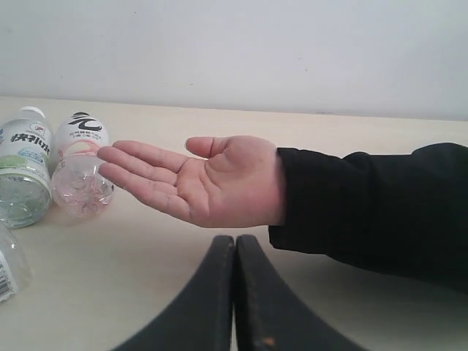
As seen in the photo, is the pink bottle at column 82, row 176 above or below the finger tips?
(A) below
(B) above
B
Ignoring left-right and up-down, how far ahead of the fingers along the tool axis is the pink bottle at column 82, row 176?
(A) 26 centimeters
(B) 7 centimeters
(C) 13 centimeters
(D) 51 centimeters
A
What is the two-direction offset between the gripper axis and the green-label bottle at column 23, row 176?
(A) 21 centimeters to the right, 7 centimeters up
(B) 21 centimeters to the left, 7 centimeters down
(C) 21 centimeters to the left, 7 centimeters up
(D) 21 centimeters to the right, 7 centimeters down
B
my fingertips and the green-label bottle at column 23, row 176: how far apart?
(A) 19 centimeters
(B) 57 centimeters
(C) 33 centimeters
C
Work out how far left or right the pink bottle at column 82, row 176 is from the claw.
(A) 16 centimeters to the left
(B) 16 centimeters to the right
A
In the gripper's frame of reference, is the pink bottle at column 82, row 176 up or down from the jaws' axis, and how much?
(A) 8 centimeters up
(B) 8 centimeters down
B
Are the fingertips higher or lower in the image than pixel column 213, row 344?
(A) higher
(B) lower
A
